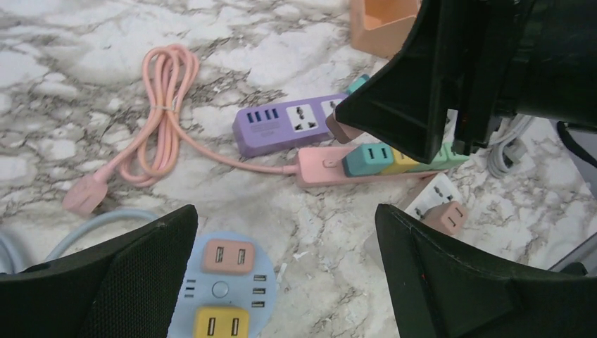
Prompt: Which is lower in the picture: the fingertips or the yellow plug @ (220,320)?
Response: The yellow plug @ (220,320)

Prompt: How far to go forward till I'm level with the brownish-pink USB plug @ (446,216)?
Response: 0.10 metres

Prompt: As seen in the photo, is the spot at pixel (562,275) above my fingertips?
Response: No

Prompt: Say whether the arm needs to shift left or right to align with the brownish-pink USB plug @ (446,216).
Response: Right

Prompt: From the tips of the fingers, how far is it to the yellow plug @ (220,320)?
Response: 0.14 metres

